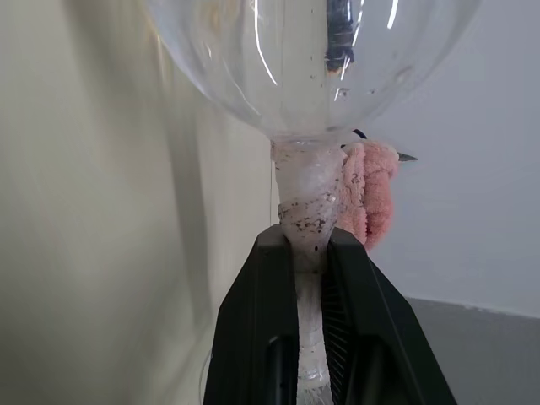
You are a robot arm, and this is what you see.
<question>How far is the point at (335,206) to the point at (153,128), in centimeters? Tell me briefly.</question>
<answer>Looks like 4.8 cm.</answer>
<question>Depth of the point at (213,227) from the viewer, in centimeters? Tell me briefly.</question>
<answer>About 11.7 cm.</answer>
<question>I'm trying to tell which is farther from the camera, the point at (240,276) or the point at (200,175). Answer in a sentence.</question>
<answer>The point at (200,175) sits farther back.</answer>
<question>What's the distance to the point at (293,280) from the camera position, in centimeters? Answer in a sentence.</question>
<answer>It's about 7.0 cm away.</answer>
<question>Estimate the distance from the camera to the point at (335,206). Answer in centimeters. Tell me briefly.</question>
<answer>Depth: 7.5 cm.</answer>
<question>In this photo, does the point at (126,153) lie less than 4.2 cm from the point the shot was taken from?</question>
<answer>no</answer>
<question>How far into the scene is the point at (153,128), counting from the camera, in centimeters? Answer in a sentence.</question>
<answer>It's roughly 8.2 cm from the lens.</answer>
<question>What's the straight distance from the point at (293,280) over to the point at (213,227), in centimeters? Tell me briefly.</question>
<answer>Estimated: 5.3 cm.</answer>
